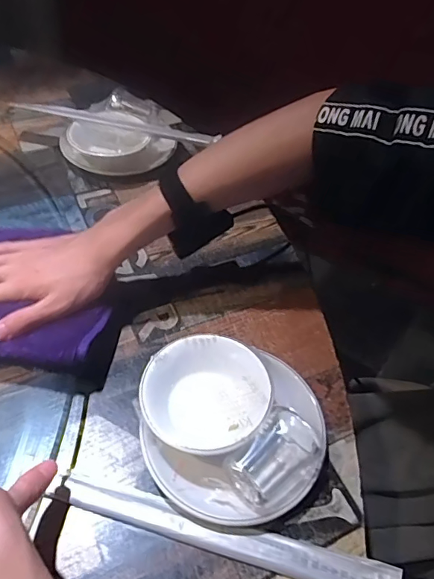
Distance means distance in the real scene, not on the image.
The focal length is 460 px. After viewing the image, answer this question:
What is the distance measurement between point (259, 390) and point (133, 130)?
0.42m

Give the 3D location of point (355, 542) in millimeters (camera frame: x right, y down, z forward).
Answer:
(113, 206, 373)

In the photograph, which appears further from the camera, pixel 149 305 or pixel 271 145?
pixel 149 305

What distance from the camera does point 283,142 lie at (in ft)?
1.32

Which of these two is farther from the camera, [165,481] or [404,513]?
[404,513]

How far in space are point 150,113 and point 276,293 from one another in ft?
1.14

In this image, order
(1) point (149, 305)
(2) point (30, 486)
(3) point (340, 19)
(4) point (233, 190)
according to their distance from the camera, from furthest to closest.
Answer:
(3) point (340, 19) → (1) point (149, 305) → (4) point (233, 190) → (2) point (30, 486)

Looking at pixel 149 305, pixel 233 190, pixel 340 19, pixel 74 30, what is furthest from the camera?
pixel 74 30

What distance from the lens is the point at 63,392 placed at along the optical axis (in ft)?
1.43

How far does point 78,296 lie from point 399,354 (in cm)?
113.7

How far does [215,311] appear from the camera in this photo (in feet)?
1.68

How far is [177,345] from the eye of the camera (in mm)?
421

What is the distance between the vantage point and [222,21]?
1.20 metres

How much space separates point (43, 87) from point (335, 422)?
74.3cm

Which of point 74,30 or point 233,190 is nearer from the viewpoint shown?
point 233,190

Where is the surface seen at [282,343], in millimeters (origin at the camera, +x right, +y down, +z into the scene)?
(70, 58, 492)

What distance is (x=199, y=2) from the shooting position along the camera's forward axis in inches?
47.81

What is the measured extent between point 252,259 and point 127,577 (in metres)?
0.35

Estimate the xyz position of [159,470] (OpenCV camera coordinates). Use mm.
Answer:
(-47, 148, 375)

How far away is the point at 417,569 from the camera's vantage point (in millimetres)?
472

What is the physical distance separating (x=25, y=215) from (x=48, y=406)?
27.4 cm

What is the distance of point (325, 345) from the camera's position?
0.50m

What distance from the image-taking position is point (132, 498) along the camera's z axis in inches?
14.87
